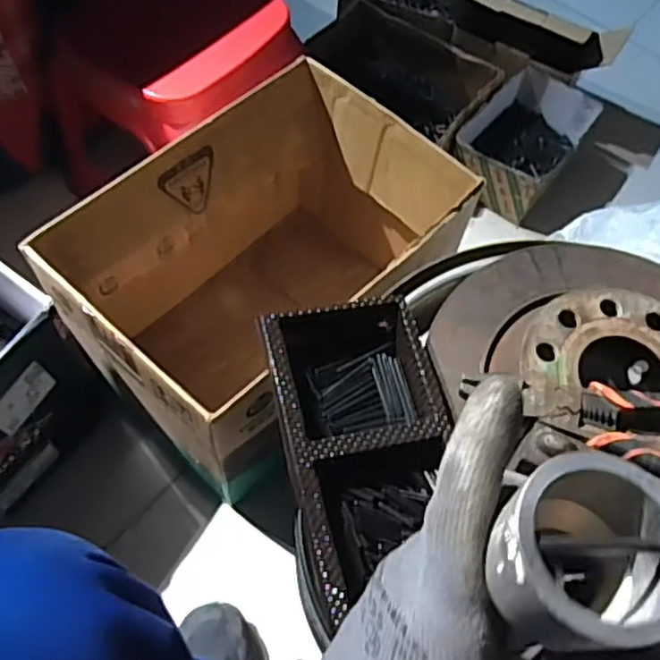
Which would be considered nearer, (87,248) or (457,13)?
(87,248)

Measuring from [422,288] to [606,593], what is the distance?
376 millimetres

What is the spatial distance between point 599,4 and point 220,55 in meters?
1.097

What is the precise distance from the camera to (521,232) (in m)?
1.012

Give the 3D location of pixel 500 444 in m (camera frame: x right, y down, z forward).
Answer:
(0.051, 0.034, 0.204)

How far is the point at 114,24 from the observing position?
2.701ft

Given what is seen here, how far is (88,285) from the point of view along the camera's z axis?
70.9 cm

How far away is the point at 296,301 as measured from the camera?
0.940m

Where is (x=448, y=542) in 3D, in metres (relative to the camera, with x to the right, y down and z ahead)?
(0.035, 0.063, 0.204)

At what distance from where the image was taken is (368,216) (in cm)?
91.6

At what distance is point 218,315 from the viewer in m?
0.906

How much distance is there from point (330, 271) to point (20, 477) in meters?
0.471

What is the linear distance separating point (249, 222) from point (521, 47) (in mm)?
512

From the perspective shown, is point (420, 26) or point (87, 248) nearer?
point (87, 248)

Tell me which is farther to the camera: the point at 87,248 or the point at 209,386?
the point at 209,386

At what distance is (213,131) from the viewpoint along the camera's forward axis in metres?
0.721

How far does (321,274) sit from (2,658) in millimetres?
716

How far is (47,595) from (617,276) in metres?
0.475

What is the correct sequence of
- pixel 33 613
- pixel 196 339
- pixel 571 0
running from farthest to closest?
pixel 571 0 → pixel 196 339 → pixel 33 613

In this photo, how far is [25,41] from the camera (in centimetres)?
80.0

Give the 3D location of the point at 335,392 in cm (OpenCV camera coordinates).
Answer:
(0.4, 4.6, 50.8)

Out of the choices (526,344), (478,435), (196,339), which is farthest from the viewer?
(196,339)

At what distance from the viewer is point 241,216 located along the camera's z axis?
83.4 cm
